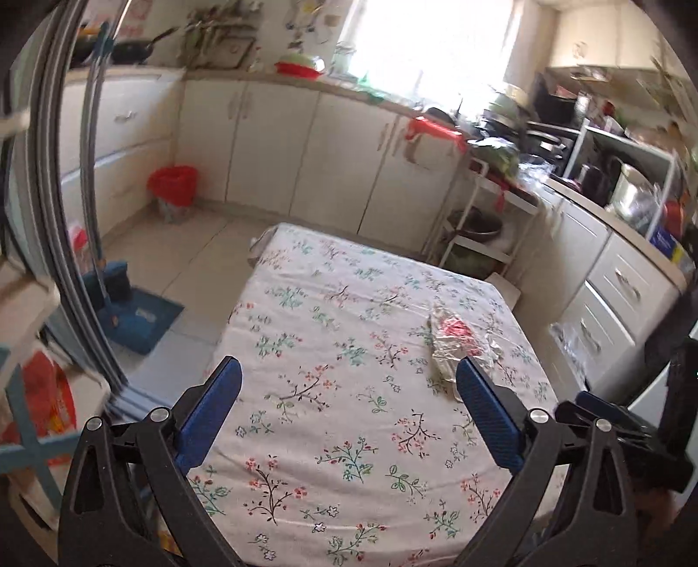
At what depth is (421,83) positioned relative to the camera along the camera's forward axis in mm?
1286

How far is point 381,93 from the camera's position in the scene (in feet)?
4.570

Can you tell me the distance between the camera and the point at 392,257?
52.3 cm

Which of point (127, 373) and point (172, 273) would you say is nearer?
point (127, 373)

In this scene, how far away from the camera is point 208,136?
1076mm

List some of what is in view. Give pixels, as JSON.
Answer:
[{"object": "bright window", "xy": [427, 40]}]

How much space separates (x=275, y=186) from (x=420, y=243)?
2.660 ft

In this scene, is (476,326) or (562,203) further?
(562,203)

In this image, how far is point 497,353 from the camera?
0.371 metres

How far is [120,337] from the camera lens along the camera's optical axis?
556mm

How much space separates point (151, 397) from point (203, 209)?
1.105 metres

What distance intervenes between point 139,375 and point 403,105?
1409mm

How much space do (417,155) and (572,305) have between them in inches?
34.80

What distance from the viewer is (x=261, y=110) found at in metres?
1.020

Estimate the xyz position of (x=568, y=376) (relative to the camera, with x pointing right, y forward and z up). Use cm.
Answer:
(74.2, 63.2, -31.0)

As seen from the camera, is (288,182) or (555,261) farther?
(288,182)

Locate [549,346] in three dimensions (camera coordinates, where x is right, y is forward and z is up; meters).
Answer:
(0.741, 0.763, -0.232)

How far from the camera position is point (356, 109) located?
3.364 ft
